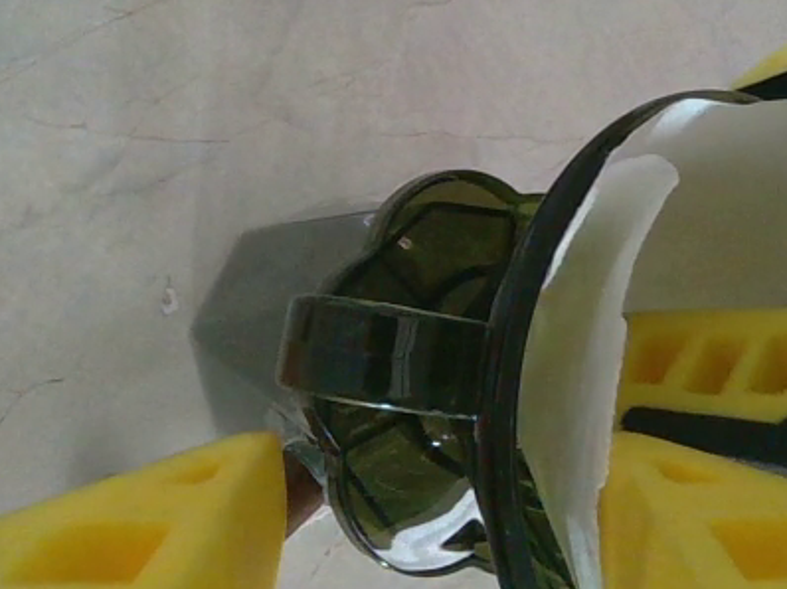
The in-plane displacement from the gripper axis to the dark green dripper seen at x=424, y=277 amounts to 2 mm to the left and 21 mm down.
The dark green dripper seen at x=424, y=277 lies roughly 78 mm from the fingertips.
